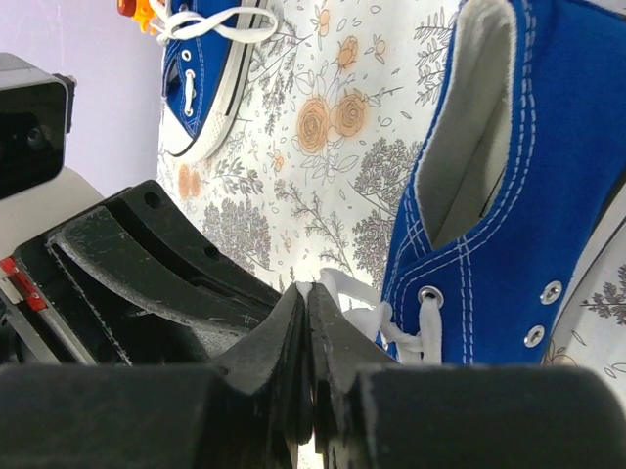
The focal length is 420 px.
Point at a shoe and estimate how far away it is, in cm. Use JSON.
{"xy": [551, 144], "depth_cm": 11.4}
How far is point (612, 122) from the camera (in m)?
0.116
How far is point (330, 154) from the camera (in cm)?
29.0
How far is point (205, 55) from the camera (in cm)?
36.6
